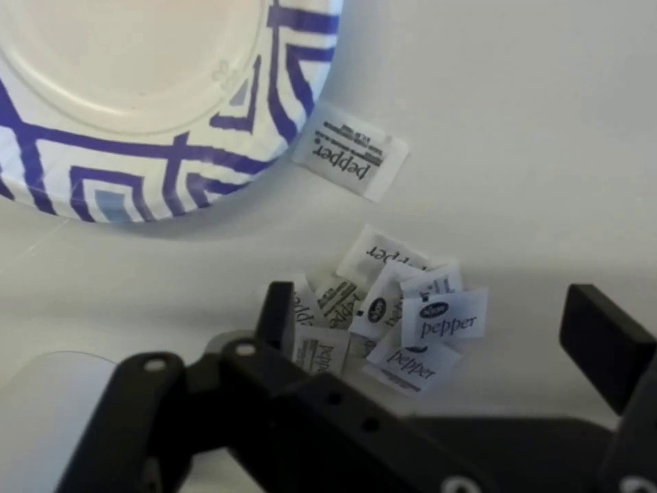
Operator: longest dimension the white sachet @ (443, 317)
(A) 7.2 cm
(B) 3.7 cm
Robot: B
